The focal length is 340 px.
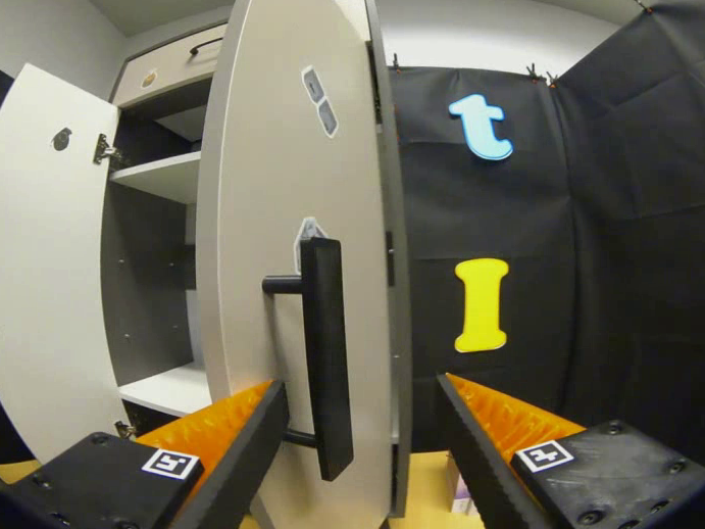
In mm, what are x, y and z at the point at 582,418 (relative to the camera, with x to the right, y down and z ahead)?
(762, 612, 766)

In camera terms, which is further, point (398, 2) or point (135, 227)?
point (398, 2)

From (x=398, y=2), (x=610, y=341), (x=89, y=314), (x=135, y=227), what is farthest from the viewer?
(x=398, y=2)

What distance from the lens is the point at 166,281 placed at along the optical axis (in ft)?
2.099

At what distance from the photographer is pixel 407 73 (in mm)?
992

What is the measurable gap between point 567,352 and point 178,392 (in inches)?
44.18

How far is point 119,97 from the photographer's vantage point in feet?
1.420

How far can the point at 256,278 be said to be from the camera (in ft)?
0.498

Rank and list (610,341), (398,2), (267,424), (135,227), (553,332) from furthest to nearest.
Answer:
(398,2), (553,332), (610,341), (135,227), (267,424)

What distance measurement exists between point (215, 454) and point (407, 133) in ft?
3.533

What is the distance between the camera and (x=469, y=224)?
95.1cm

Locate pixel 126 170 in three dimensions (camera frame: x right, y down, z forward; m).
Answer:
(-0.413, -0.183, 0.460)

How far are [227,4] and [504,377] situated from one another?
2.635 meters

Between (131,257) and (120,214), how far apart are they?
0.098 metres

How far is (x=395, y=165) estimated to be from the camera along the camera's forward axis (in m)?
0.344

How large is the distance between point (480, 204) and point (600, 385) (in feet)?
2.610

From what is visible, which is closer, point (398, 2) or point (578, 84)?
point (578, 84)

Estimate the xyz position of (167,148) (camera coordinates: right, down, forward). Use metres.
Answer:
(-0.430, -0.293, 0.617)

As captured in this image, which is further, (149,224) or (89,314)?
(149,224)

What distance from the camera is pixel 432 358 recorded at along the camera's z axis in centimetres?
96.0

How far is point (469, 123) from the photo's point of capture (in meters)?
0.940

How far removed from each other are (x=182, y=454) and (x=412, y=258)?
934 millimetres

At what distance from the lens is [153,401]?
44.0cm
